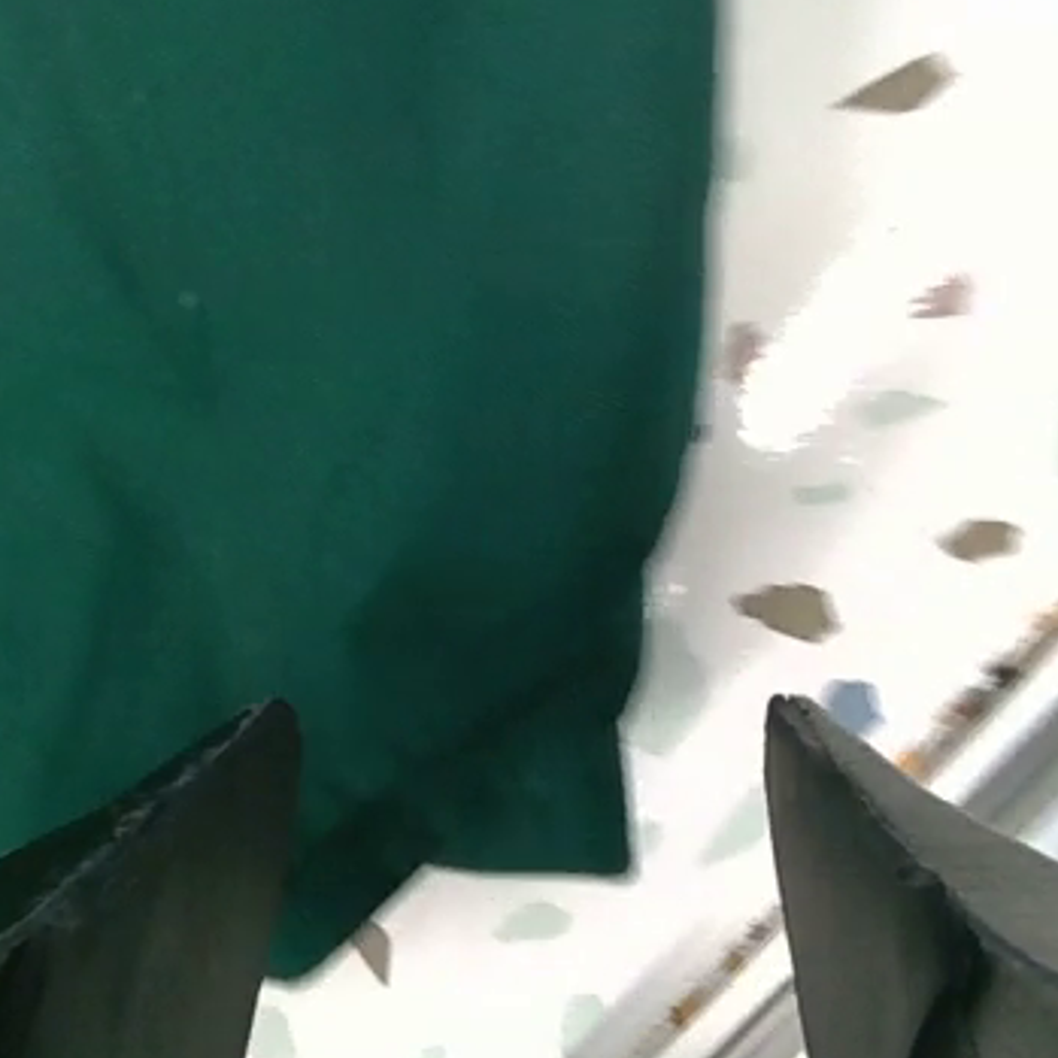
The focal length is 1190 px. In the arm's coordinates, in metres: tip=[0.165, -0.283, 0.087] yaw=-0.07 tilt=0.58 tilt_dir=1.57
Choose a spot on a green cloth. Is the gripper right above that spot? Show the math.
Green cloth: at (159, 192)
Spot straight below the gripper: (569, 535)
Offset right in the image ≈ -0.051 m
Offset up in the image ≈ 0.063 m
Image right, in the arm's axes = (cos(yaw), sin(yaw)) = (cos(-0.07), sin(-0.07)) = (0.998, -0.070)
Image up, in the arm's axes = (-sin(yaw), cos(yaw)) = (0.070, 0.998)
Move = offset right × image right + offset up × image up = -0.051 × (0.998, -0.070) + 0.063 × (0.070, 0.998) = (-0.046, 0.066) m
Goal = tip + move = (0.165, -0.283) + (-0.046, 0.066) = (0.119, -0.217) m
Distance to move = √((-0.046)² + 0.066²) = 0.080 m
Lined up (within 0.02 m)? 0.080 ≥ 0.02, so no
